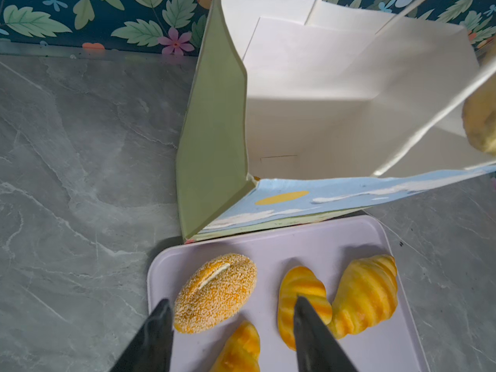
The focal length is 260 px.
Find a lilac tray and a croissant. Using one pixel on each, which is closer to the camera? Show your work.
Lilac tray: at (321, 246), depth ~ 40.5 cm
Croissant: at (365, 302), depth ~ 35.1 cm
Depths: 35.1 < 40.5
Closer to the camera: croissant
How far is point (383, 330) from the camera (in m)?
0.390
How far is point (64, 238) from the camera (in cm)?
31.2
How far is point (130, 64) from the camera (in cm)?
41.5
